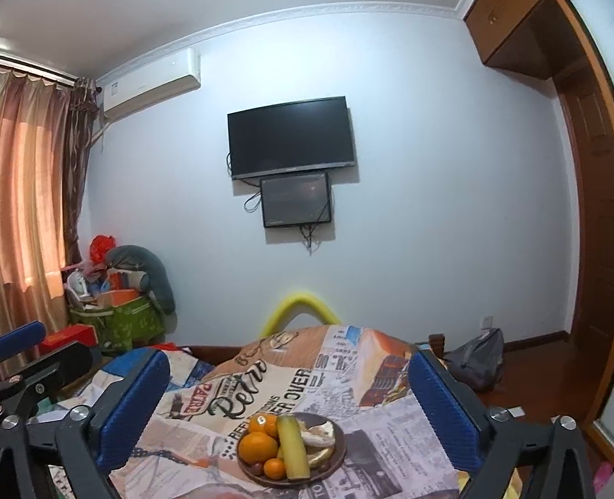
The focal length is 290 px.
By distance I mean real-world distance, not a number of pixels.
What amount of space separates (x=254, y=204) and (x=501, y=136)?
5.633 feet

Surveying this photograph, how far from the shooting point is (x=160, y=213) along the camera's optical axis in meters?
1.782

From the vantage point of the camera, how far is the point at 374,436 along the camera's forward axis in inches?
16.99

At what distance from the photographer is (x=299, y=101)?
61.22 inches

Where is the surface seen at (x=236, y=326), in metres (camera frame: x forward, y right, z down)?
(1.786, -0.458, 0.496)

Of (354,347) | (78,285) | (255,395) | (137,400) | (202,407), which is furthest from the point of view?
(78,285)

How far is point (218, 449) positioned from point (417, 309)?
4.958 feet

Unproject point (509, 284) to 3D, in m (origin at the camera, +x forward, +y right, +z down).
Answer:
(1.585, 1.378, 0.203)

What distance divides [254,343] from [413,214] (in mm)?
1158

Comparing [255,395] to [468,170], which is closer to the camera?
[255,395]

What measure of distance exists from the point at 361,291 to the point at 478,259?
797 mm

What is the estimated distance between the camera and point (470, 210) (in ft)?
5.151

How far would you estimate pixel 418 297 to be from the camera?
165.5 cm

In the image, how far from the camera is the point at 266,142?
1.596 m

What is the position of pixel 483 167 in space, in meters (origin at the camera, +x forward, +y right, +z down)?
(1.531, 1.126, -0.542)

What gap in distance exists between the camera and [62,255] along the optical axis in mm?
1509

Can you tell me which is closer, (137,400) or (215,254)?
(137,400)

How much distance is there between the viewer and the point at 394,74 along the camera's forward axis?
5.042 ft

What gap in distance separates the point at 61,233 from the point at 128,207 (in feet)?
1.879

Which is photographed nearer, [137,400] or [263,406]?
[137,400]

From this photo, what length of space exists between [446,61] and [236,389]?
216.8cm

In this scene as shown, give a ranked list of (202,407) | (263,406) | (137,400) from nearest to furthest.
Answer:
(137,400) < (202,407) < (263,406)

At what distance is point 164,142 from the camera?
1.741m
